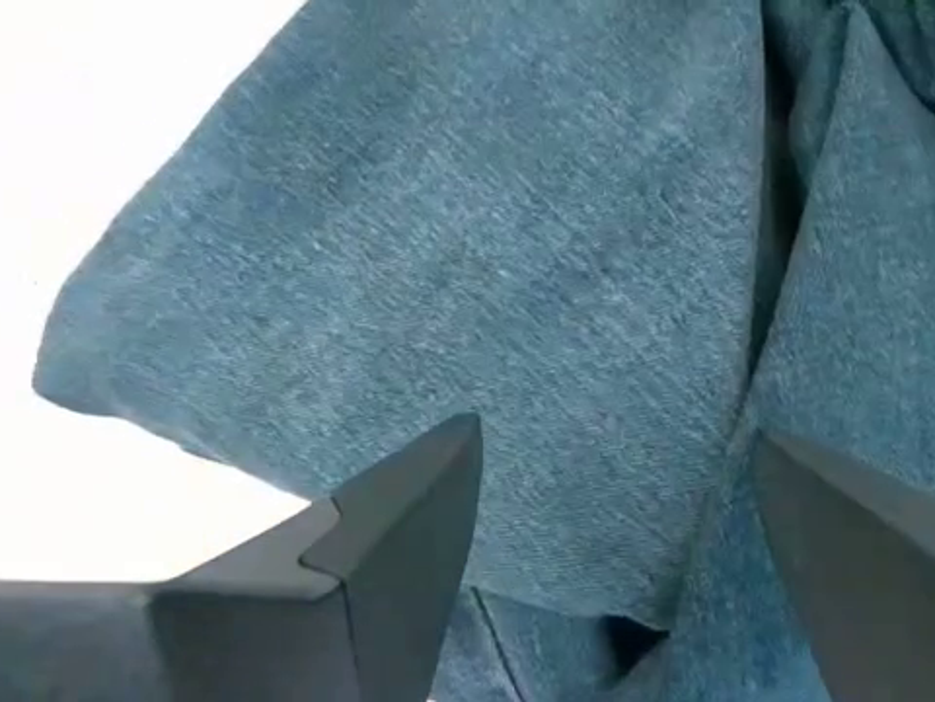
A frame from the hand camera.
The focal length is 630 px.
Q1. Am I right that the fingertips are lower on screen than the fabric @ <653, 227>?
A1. yes

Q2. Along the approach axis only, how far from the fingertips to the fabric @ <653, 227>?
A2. 4.1cm

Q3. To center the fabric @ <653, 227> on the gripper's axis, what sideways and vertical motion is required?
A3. right 1.0cm; up 3.3cm

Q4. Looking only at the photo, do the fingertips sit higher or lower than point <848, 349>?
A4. lower

